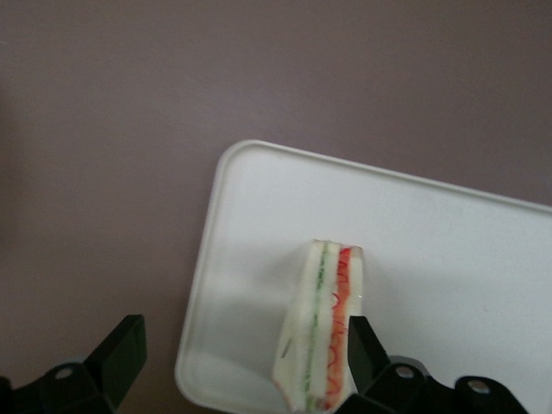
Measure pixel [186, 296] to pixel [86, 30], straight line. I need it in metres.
About 0.276 meters.
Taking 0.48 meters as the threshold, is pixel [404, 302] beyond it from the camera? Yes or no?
No.
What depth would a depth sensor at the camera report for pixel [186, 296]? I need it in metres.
About 0.343 meters.
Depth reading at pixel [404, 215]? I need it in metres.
About 0.326 meters.
